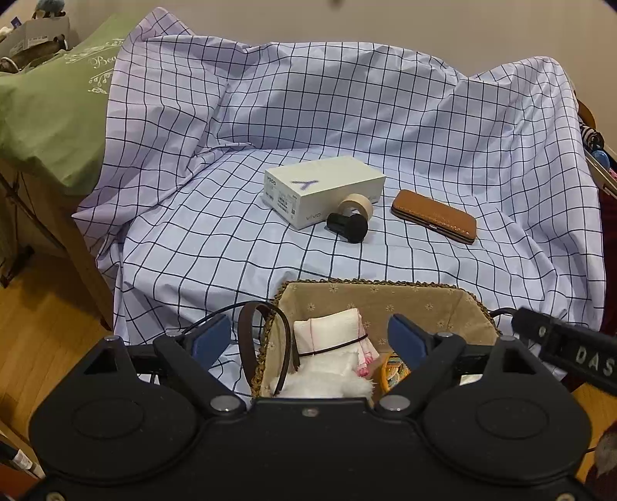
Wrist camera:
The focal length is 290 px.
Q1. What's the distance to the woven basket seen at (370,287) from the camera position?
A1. 321 millimetres.

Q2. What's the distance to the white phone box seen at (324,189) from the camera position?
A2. 390 millimetres.

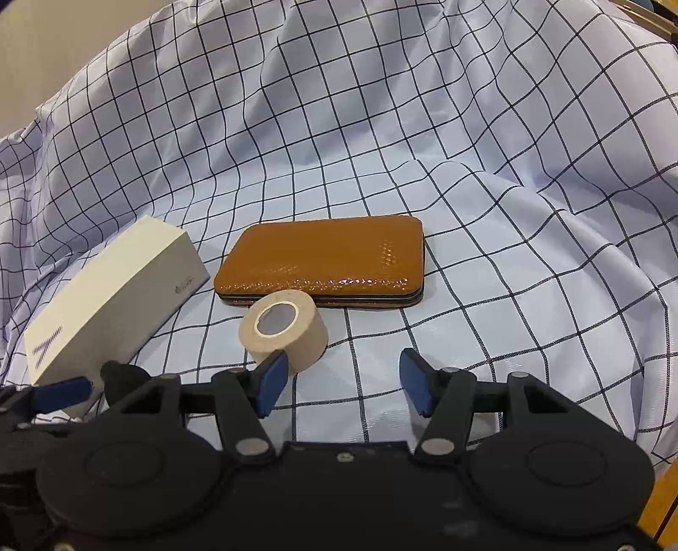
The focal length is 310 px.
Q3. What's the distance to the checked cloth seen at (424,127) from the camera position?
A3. 321 millimetres.

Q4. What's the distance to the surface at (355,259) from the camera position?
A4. 213 millimetres.

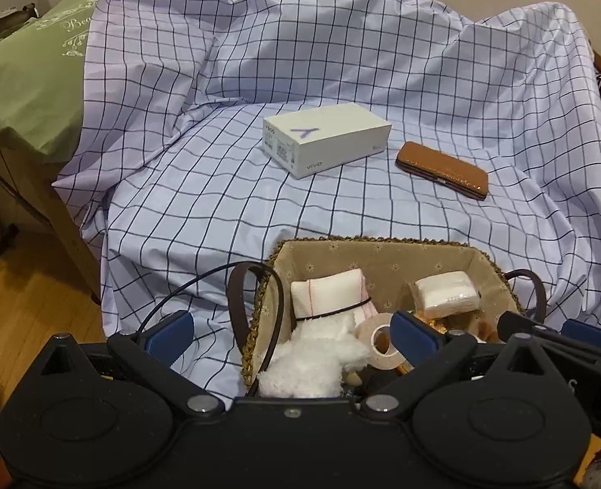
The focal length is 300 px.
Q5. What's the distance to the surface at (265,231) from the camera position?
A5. 332 millimetres.

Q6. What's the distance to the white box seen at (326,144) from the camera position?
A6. 384 millimetres.

